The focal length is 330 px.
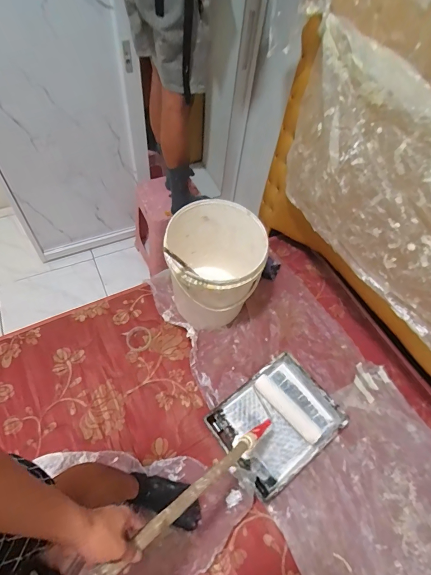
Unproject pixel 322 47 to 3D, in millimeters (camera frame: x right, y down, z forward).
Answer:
(249, -557, 769)

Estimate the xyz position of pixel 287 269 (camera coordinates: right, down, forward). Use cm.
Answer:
(29.1, -7.1, 132.5)

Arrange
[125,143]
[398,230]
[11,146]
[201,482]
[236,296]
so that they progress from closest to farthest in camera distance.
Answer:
[201,482] < [398,230] < [236,296] < [11,146] < [125,143]

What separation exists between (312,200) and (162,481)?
933 millimetres

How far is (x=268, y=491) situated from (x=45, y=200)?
1487 millimetres

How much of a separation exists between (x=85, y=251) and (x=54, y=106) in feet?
2.41

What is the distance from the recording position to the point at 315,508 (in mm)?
906

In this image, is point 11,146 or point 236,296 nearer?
point 236,296

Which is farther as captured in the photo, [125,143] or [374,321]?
[125,143]

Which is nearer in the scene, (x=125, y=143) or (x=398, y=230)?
(x=398, y=230)

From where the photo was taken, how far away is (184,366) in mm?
1111

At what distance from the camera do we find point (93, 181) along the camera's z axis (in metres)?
1.56

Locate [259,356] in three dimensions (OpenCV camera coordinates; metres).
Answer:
(0.152, 0.234, 1.130)

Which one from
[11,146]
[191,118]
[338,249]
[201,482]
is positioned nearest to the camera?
[201,482]

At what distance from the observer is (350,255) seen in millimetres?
897

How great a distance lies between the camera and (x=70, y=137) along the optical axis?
1.34 meters

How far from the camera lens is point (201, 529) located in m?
0.89

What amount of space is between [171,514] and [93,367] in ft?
2.05

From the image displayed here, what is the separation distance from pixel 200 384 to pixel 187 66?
0.99m

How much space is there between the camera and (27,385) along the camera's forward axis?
40.40 inches

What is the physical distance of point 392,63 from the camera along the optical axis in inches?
28.01

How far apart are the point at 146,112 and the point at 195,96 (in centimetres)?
37.8

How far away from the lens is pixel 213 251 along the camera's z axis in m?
1.21
